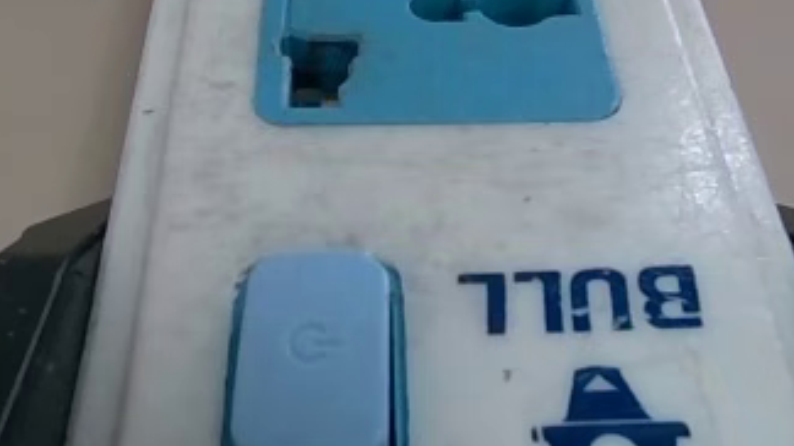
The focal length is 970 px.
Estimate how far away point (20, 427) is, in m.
0.064
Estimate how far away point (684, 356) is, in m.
0.068
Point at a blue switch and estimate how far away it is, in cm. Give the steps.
Location: (314, 381)
Opposite edges: (226, 381), (405, 381)
Size in pixels = 405 - 226 = 179 px
Physical size ≈ 1.2 cm
Depth = focal length · physical size / size in pixels = 970 · 1.2 / 179 = 6.5 cm
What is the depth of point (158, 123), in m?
0.085
